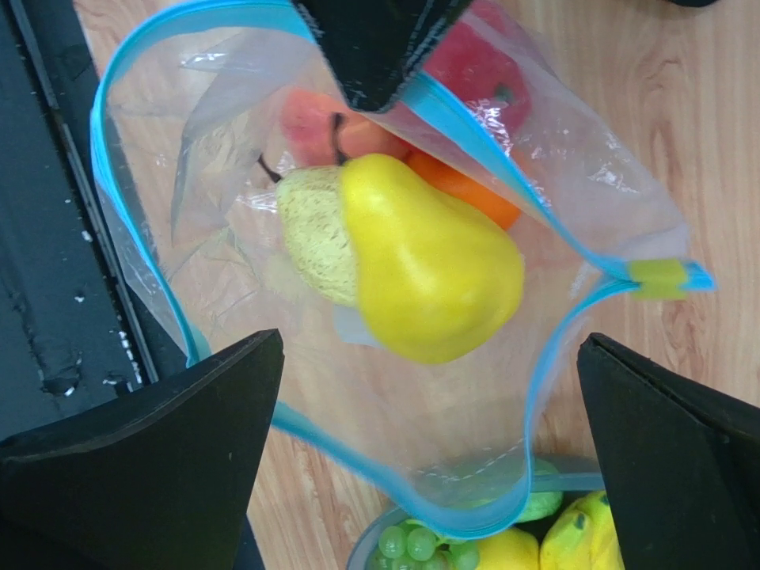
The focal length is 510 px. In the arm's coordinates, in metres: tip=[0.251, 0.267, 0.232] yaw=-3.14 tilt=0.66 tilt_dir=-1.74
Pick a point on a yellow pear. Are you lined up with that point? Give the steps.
Yellow pear: at (435, 273)
Where the gripper would land if it went straight down: (416, 313)
Error right in the image ≈ 0.006 m
Error up in the image ≈ 0.013 m
Image right, in the arm's axes = (cos(yaw), sin(yaw)) = (cos(-3.14), sin(-3.14)) = (-1.000, -0.002)
Image up, in the arm's axes = (-sin(yaw), cos(yaw)) = (0.002, -1.000)
Move = error right * image right + error up * image up = 0.006 * (-1.000, -0.002) + 0.013 * (0.002, -1.000) = (-0.006, -0.013) m
New position = tip + move = (0.251, 0.267) + (-0.006, -0.013) = (0.245, 0.254) m
Distance to move = sqrt((-0.006)^2 + (-0.013)^2) = 0.014 m
Lined up (within 0.02 m)? 0.014 < 0.02, so yes
